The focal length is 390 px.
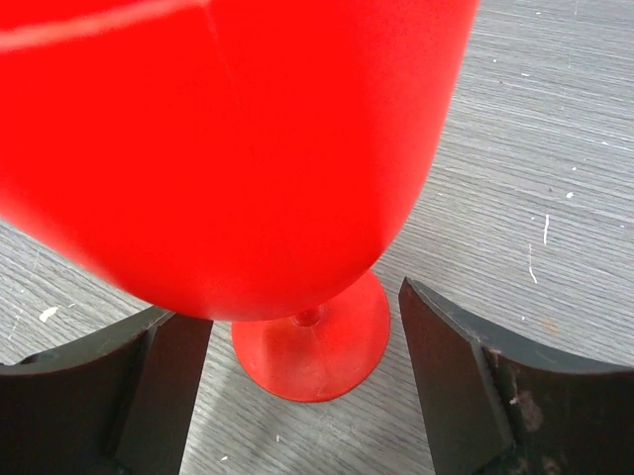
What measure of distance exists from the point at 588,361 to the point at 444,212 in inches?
5.40

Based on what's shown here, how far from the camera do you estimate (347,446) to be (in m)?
0.154

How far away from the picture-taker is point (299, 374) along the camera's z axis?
16.8cm

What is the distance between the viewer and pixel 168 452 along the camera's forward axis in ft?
0.341

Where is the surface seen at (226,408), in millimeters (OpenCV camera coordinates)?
(-37, 72, 168)

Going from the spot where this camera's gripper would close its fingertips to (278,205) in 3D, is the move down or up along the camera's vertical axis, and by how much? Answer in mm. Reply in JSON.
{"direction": "up", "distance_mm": 23}

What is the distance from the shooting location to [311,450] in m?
0.155

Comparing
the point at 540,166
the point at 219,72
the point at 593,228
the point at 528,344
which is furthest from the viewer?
the point at 540,166

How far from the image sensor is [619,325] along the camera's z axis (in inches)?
6.37

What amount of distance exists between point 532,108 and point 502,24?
0.270 feet

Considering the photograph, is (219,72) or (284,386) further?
(284,386)

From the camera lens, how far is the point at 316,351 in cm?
17.2

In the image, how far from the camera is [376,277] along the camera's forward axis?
186 mm

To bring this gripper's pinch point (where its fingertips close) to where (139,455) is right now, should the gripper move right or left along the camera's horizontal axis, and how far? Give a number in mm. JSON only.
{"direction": "left", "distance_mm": 37}

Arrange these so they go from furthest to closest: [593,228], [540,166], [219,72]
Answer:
[540,166]
[593,228]
[219,72]

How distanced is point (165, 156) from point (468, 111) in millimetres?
226

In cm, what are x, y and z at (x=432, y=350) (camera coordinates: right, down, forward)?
(3.5, 3.1, 11.1)

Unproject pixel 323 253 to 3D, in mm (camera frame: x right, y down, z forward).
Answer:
(2, 2, 70)

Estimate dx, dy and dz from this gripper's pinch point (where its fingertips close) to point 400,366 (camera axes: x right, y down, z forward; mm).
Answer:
(40, 36, 17)

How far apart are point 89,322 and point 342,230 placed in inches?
7.17

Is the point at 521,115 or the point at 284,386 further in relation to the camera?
the point at 521,115

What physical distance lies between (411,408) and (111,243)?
140 millimetres

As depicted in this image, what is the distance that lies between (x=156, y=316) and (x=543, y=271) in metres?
0.166

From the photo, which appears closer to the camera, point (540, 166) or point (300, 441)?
point (300, 441)

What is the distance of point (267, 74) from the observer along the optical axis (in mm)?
43

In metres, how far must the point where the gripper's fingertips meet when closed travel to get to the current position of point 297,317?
0.030

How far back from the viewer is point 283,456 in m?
0.155
